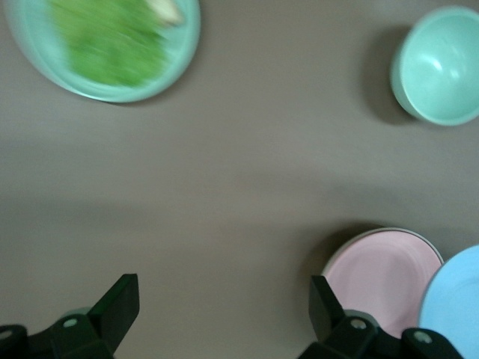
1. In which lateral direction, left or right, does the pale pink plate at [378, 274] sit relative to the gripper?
right
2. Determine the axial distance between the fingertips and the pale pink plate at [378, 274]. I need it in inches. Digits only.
9.4
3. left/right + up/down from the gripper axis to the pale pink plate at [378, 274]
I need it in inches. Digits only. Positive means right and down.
[8.0, 3.5]
